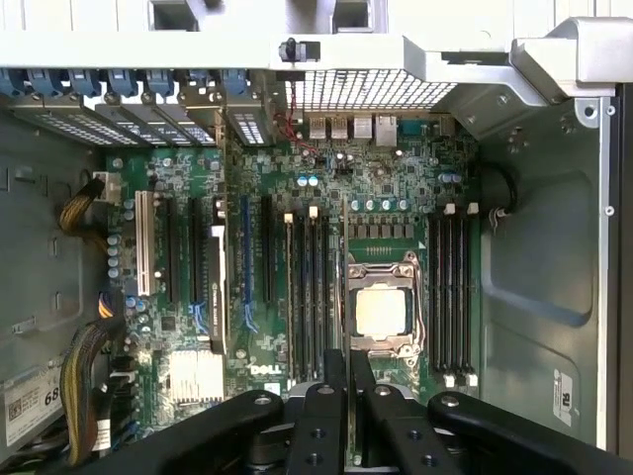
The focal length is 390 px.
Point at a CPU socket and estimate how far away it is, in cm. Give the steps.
Location: (386, 291)
Edge pixels: (384, 264), (389, 355)
Span in pixels = √((389 - 384)² + (355 - 264)²) = 91 px
Physical span ≈ 8.1 cm
Distance = focal length · physical span / span in pixels = 390 · 8.1 / 91 = 34.7 cm
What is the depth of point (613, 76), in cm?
19.2
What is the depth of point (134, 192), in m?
0.328
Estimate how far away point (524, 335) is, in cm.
28.1
